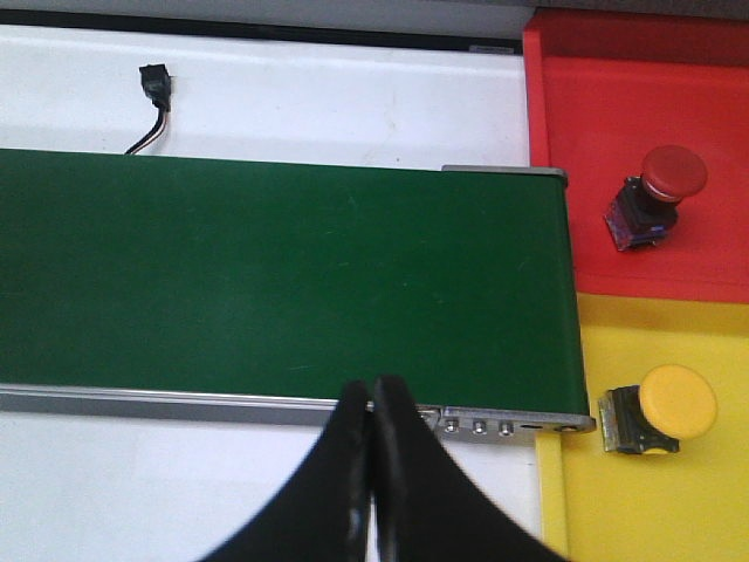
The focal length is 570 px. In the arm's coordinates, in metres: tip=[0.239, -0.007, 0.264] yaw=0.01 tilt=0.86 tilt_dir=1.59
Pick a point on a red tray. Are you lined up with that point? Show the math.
Red tray: at (584, 117)
Where the gripper would land if it went straight down: (391, 531)
Error right in the picture: about 0.166 m
Error up in the picture: about 0.303 m
Picture right, in the arm's axes = (cos(yaw), sin(yaw)) = (cos(0.01), sin(0.01)) = (1.000, 0.010)
Picture up, in the arm's axes = (-sin(yaw), cos(yaw)) = (-0.010, 1.000)
Move = error right * picture right + error up * picture up = 0.166 * (1.000, 0.010) + 0.303 * (-0.010, 1.000) = (0.163, 0.305) m
Goal = tip + move = (0.239, -0.007) + (0.163, 0.305) = (0.402, 0.298) m
Length of the move = sqrt(0.163^2 + 0.305^2) = 0.346 m
Lined up (within 0.02 m)? 0.346 >= 0.02, so no
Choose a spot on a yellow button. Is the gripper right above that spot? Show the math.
Yellow button: at (661, 410)
Where the gripper would land if it went straight down: (391, 531)
Error right in the picture: about 0.137 m
Error up in the picture: about 0.048 m
Picture right, in the arm's axes = (cos(yaw), sin(yaw)) = (cos(0.01), sin(0.01)) = (1.000, 0.010)
Picture up, in the arm's axes = (-sin(yaw), cos(yaw)) = (-0.010, 1.000)
Move = error right * picture right + error up * picture up = 0.137 * (1.000, 0.010) + 0.048 * (-0.010, 1.000) = (0.137, 0.049) m
Goal = tip + move = (0.239, -0.007) + (0.137, 0.049) = (0.376, 0.042) m
Length of the move = sqrt(0.137^2 + 0.049^2) = 0.145 m
Lined up (within 0.02 m)? 0.145 >= 0.02, so no
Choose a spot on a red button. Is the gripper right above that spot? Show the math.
Red button: at (654, 193)
Where the gripper would land if it went straight down: (391, 531)
Error right in the picture: about 0.169 m
Error up in the picture: about 0.182 m
Picture right, in the arm's axes = (cos(yaw), sin(yaw)) = (cos(0.01), sin(0.01)) = (1.000, 0.010)
Picture up, in the arm's axes = (-sin(yaw), cos(yaw)) = (-0.010, 1.000)
Move = error right * picture right + error up * picture up = 0.169 * (1.000, 0.010) + 0.182 * (-0.010, 1.000) = (0.167, 0.184) m
Goal = tip + move = (0.239, -0.007) + (0.167, 0.184) = (0.406, 0.177) m
Length of the move = sqrt(0.167^2 + 0.184^2) = 0.248 m
Lined up (within 0.02 m)? 0.248 >= 0.02, so no
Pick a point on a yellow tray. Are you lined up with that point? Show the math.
Yellow tray: at (654, 505)
Where the gripper would land if it went straight down: (391, 531)
Error right in the picture: about 0.155 m
Error up in the picture: about 0.011 m
Picture right, in the arm's axes = (cos(yaw), sin(yaw)) = (cos(0.01), sin(0.01)) = (1.000, 0.010)
Picture up, in the arm's axes = (-sin(yaw), cos(yaw)) = (-0.010, 1.000)
Move = error right * picture right + error up * picture up = 0.155 * (1.000, 0.010) + 0.011 * (-0.010, 1.000) = (0.155, 0.013) m
Goal = tip + move = (0.239, -0.007) + (0.155, 0.013) = (0.394, 0.006) m
Length of the move = sqrt(0.155^2 + 0.013^2) = 0.156 m
Lined up (within 0.02 m)? 0.156 >= 0.02, so no
